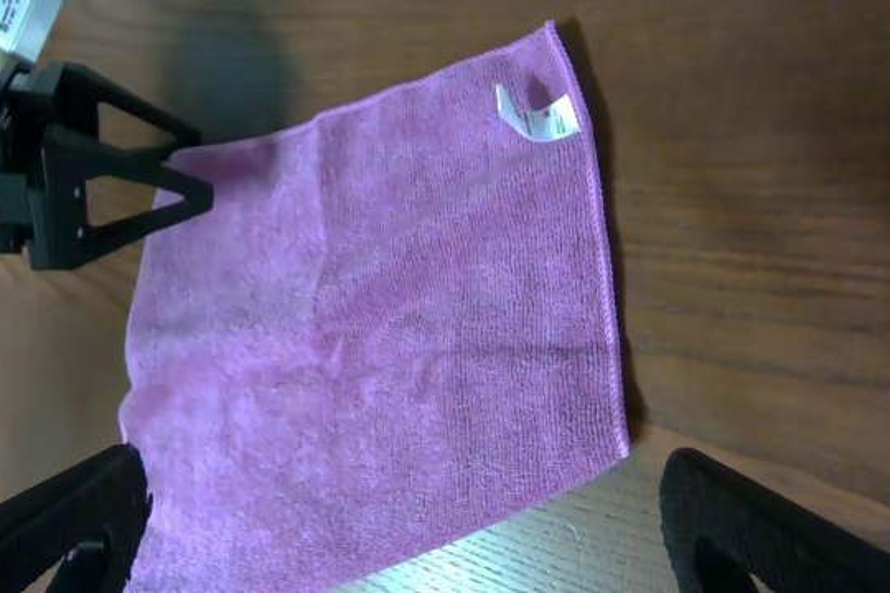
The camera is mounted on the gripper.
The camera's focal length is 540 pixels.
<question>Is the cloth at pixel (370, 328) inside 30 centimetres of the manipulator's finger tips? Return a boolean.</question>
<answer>true</answer>
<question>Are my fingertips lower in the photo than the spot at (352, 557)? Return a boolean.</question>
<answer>False.</answer>
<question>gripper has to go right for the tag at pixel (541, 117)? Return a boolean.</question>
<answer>true</answer>
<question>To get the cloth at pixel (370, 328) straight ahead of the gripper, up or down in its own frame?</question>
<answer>Shift down.</answer>
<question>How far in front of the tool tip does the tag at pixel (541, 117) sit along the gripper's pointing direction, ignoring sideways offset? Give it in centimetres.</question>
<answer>Around 16.4 centimetres to go.</answer>
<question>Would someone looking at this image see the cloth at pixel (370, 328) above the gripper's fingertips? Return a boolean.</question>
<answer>True.</answer>
